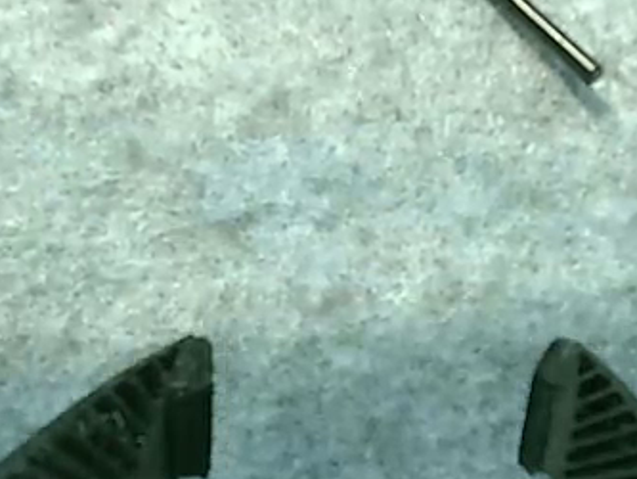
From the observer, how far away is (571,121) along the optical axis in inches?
5.77

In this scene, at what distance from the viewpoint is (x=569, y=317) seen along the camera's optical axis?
142 mm

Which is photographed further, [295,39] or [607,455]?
[295,39]

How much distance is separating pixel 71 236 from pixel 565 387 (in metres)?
0.08

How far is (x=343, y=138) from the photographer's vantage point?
0.14 metres

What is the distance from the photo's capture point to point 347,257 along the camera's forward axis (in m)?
0.14

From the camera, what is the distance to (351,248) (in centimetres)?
14.3

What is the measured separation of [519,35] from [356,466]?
77mm

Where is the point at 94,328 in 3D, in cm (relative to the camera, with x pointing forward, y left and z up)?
(14.1, 3.7, -1.5)

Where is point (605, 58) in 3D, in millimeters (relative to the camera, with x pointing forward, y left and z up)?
(148, -49, 31)

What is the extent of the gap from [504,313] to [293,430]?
39mm

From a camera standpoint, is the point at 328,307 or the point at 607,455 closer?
the point at 607,455

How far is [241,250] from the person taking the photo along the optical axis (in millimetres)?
143

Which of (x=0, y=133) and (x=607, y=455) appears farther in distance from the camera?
(x=0, y=133)

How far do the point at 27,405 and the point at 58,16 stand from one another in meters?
0.07

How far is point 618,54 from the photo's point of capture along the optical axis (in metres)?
0.15

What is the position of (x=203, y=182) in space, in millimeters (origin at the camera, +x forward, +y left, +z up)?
(144, 19, 10)

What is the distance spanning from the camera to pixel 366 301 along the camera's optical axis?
142 millimetres

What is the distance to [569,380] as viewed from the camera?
0.12 metres

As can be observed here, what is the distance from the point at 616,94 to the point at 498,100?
2.0 centimetres

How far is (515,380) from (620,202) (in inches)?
1.35
